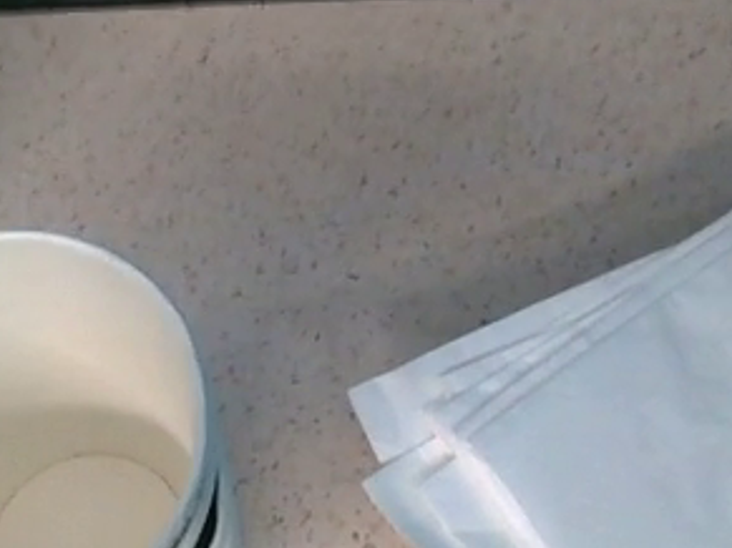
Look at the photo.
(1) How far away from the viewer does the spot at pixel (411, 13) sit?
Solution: 0.504 m
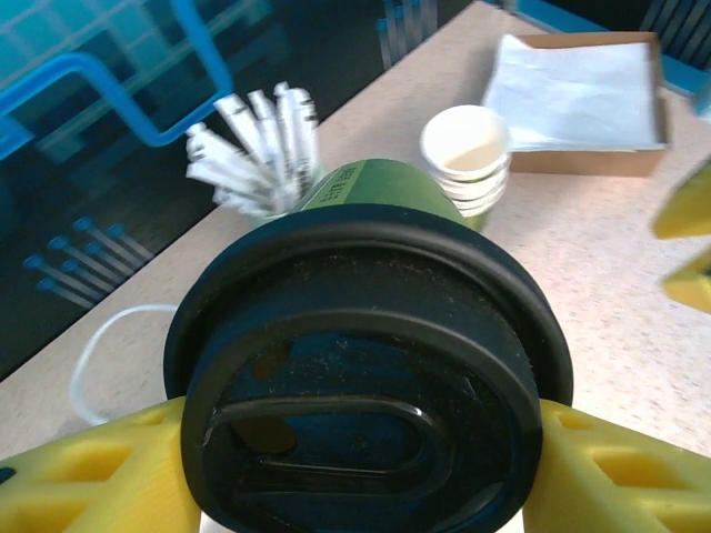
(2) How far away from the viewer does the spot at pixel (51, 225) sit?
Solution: 0.521 m
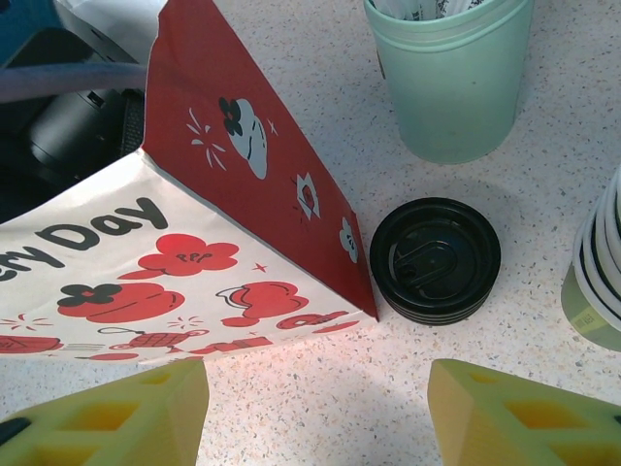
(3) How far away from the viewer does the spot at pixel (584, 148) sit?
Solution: 0.313 m
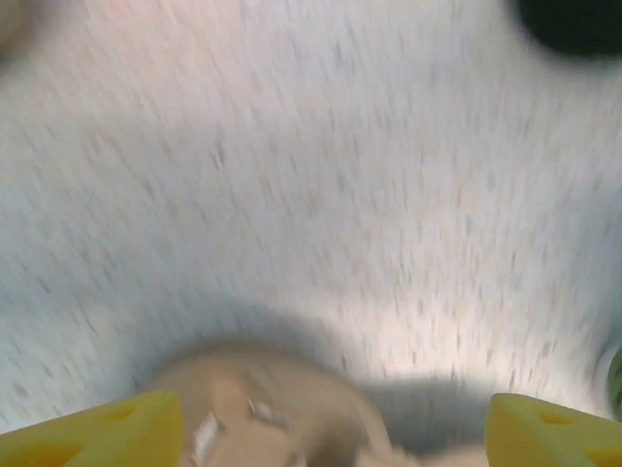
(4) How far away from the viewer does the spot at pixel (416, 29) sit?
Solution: 0.263 m
